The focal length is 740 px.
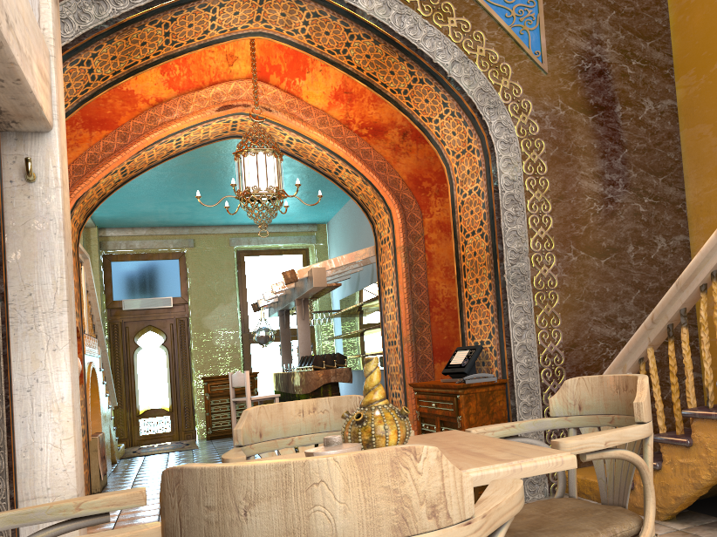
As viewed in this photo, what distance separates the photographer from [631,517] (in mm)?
2541

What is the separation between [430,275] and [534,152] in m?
3.28

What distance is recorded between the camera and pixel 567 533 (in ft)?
7.98

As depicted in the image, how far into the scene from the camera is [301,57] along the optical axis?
921 centimetres

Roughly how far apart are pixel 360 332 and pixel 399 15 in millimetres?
7403

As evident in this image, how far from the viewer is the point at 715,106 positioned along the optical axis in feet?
21.0

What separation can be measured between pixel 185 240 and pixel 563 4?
11.4 meters

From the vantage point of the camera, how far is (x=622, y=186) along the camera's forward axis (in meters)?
6.72

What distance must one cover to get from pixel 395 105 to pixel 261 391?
10425 millimetres

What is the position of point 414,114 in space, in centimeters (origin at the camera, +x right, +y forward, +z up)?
(53, 738, 150)

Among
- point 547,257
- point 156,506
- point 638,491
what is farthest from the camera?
point 156,506

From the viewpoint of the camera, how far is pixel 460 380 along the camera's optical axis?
6622 mm

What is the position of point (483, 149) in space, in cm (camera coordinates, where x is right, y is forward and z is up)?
(108, 658, 106)

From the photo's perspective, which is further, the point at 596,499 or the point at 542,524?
the point at 596,499

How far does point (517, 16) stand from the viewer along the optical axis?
6.69 m

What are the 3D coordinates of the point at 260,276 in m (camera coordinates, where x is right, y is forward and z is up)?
(-2.05, 17.06, -0.20)

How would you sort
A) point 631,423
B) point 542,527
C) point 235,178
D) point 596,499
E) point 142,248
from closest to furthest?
point 542,527 → point 631,423 → point 596,499 → point 235,178 → point 142,248

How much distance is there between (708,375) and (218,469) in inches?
150

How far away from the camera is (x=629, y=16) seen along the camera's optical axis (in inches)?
275

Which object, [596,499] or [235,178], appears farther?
[235,178]

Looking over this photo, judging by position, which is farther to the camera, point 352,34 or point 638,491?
point 352,34

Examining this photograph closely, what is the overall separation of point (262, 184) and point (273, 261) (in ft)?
29.8

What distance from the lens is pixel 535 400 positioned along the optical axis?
20.2ft
